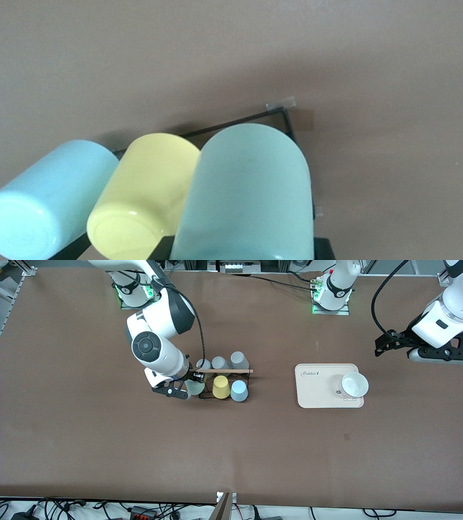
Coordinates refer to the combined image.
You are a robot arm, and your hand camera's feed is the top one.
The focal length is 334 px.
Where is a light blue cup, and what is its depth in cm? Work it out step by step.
Position in the image: (49, 208)
Opposite edges: (29, 168), (79, 236)
Size in pixels = √((79 - 29)² + (236 - 168)²) = 84 px
Actual size ≈ 6.2 cm
Depth = focal length × actual size / size in pixels = 334 × 6.2 / 84 = 24.7 cm
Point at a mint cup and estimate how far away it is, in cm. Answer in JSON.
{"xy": [242, 217], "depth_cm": 12.6}
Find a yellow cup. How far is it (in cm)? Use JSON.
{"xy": [143, 200], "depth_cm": 22.2}
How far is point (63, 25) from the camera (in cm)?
34.0
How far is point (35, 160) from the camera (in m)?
0.392
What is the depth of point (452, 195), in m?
0.363
